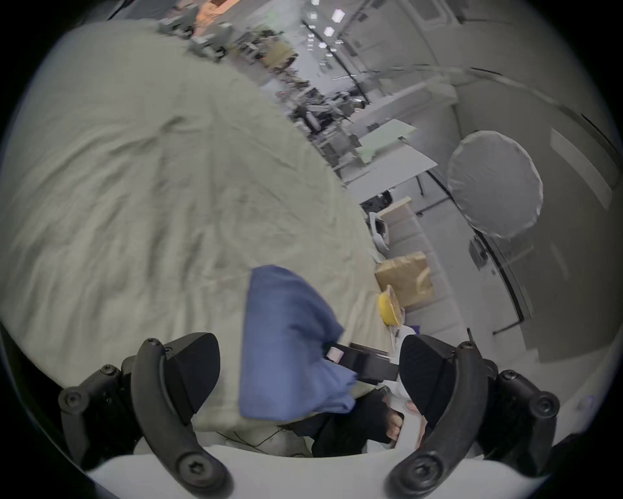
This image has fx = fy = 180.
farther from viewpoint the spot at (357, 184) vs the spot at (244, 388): The spot at (357, 184).
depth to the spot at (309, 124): 131.1 inches.
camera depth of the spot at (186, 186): 7.5 inches.
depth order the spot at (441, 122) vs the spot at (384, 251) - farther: The spot at (441, 122).
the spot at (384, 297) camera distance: 26.7 inches.
